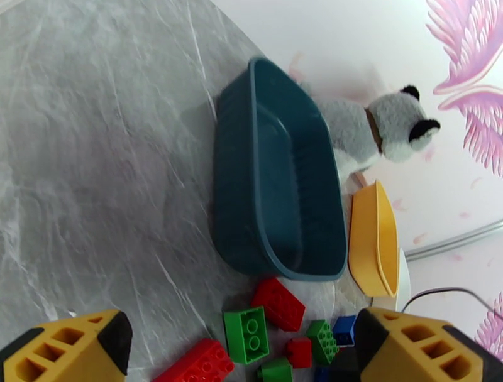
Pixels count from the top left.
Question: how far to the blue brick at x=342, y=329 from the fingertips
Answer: 0.32 m

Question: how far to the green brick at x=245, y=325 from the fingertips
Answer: 0.13 m

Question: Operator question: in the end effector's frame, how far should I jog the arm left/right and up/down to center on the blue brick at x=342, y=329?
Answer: 0.15 m right, 0.24 m down

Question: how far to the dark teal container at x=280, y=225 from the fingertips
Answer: 0.22 m

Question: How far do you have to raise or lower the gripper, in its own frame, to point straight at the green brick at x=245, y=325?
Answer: 0.10 m down

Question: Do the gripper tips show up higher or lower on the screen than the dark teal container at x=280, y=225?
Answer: lower

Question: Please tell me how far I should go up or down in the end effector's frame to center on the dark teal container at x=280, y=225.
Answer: 0.09 m down

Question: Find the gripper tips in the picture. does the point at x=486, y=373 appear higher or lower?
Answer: lower

